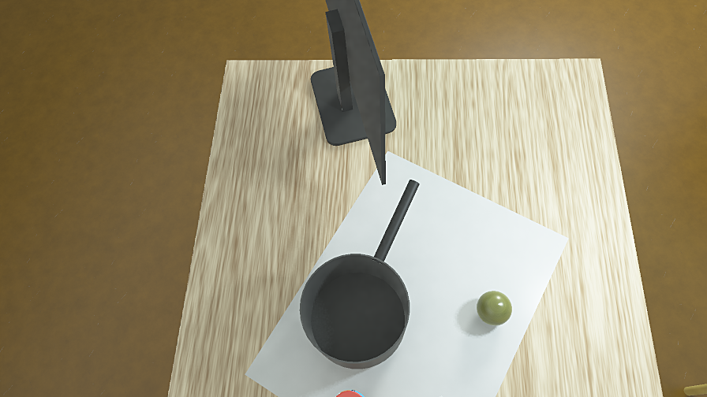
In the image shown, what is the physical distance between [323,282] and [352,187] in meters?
0.237

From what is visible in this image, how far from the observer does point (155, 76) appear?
243.6 centimetres

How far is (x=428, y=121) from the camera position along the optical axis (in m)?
1.230

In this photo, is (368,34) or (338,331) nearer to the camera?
(368,34)

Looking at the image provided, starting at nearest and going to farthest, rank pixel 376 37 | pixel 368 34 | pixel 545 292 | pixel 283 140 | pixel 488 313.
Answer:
pixel 368 34 < pixel 488 313 < pixel 545 292 < pixel 283 140 < pixel 376 37

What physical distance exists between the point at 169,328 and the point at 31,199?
34.10 inches

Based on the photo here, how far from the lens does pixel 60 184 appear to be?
7.310ft

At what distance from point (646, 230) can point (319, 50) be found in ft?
5.177

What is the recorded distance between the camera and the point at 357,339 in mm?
1030

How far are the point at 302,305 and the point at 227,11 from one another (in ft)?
6.662

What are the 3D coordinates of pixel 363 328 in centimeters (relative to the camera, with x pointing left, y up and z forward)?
(-2.0, -25.9, 103.8)

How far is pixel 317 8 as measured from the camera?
254.7 cm

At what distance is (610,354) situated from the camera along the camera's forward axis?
995 mm

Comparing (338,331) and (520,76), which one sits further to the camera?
(520,76)

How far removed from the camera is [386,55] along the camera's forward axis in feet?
7.889

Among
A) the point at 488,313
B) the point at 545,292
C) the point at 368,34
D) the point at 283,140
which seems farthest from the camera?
the point at 283,140

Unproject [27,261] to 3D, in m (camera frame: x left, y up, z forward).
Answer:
(1.306, -0.251, 2.093)

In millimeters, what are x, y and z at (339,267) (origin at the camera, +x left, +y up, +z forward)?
(27, -136, 1033)

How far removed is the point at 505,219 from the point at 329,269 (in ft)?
1.300

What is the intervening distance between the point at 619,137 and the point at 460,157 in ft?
4.291

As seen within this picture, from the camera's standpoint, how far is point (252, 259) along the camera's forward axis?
111.6cm

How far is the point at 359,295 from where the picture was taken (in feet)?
3.496
